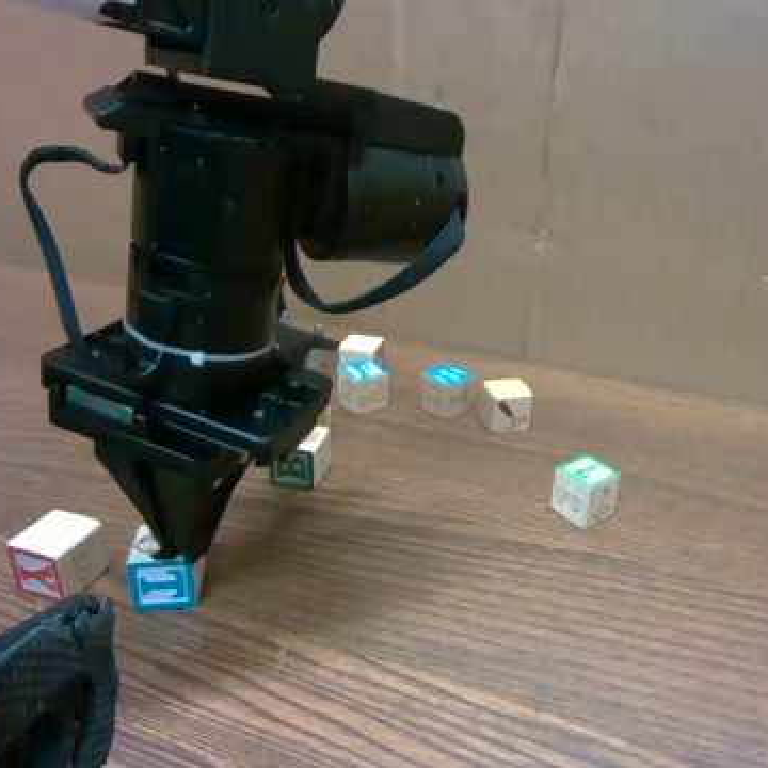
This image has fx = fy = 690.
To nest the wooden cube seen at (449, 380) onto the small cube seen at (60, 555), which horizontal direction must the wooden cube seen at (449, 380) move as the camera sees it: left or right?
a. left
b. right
a
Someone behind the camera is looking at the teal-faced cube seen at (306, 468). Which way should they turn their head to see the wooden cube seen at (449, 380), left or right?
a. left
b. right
b
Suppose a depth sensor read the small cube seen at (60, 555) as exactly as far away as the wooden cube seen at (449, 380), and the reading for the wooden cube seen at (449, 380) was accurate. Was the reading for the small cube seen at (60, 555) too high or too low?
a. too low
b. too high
b
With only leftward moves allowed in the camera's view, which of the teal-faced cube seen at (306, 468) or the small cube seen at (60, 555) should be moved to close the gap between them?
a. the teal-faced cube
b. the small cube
a
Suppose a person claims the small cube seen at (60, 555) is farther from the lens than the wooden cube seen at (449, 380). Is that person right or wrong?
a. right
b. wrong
b
